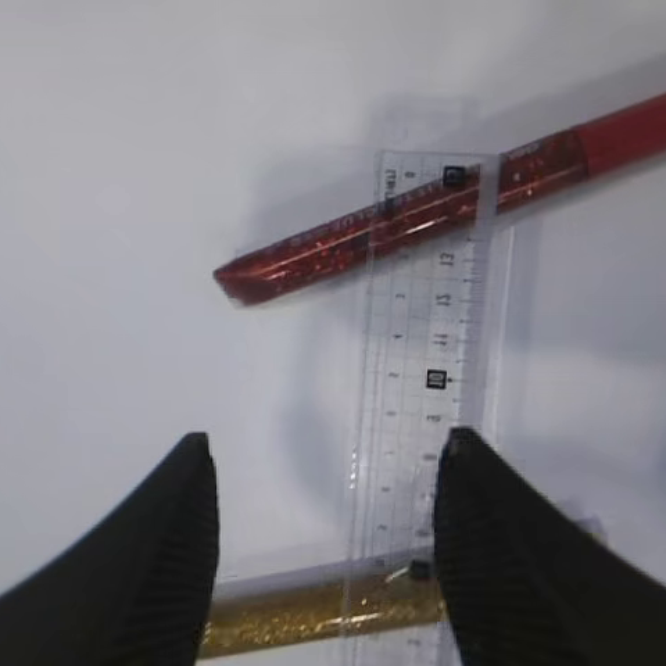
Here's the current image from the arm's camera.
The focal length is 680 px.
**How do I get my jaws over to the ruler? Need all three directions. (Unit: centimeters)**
3.0cm to the right, then 0.4cm up, then 5.8cm forward

